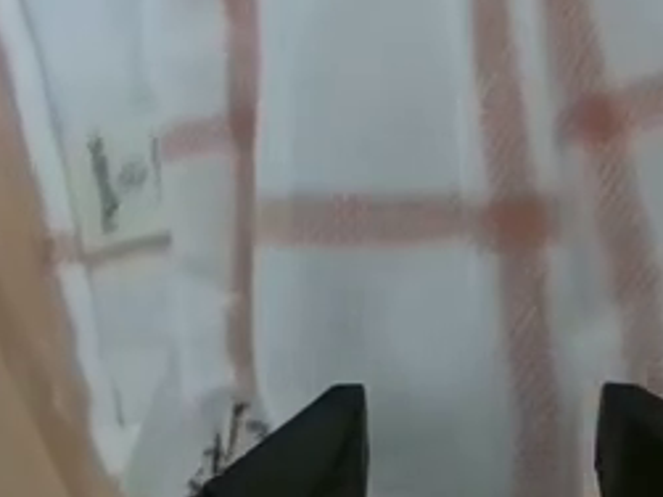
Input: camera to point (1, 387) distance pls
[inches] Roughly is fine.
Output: 8
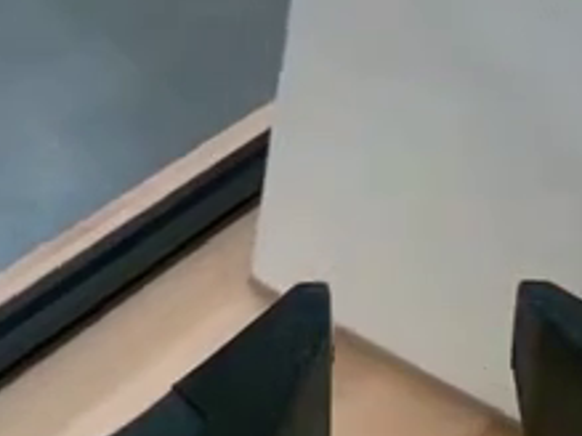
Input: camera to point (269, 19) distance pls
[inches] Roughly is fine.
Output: 63
